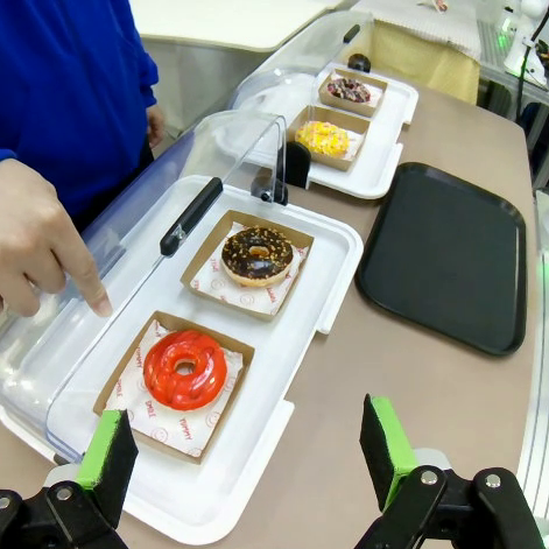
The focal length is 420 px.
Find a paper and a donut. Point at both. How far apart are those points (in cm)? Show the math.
Paper: at (187, 431), depth: about 43.8 cm
Donut: at (180, 391), depth: about 43.0 cm
Offset in the image plane: about 4.9 cm
Depth offset = 43.8 - 43.0 = 0.8 cm
Distance = sqrt(offset in the image plane^2 + depth offset^2) = sqrt(4.9^2 + 0.8^2) = 5.0 cm
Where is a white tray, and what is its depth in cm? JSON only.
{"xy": [192, 501], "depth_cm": 39.2}
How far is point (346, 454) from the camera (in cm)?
41.7
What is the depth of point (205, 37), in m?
1.076
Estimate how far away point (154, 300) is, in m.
0.546
